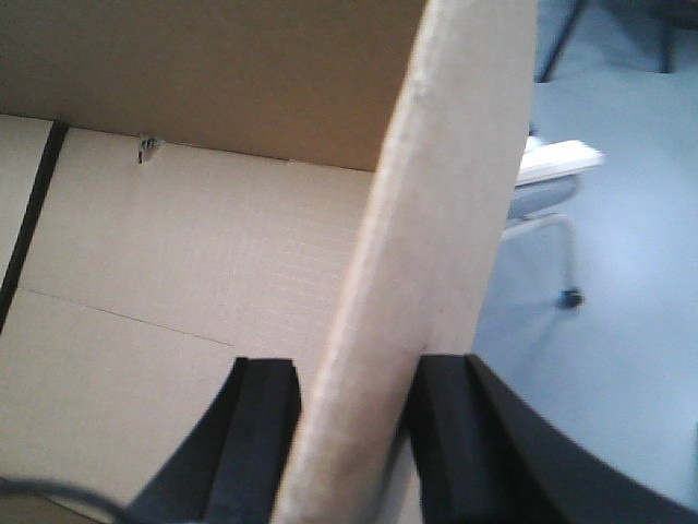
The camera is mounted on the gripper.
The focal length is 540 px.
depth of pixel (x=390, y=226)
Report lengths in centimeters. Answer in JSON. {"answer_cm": 9.2}
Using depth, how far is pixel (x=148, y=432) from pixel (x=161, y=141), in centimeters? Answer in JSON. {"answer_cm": 19.5}
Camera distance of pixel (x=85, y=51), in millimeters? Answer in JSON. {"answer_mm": 277}
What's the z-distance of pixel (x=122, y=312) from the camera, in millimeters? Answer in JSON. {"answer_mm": 366}
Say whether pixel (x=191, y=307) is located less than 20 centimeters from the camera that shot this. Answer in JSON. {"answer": false}
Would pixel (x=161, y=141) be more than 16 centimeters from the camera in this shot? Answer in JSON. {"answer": true}
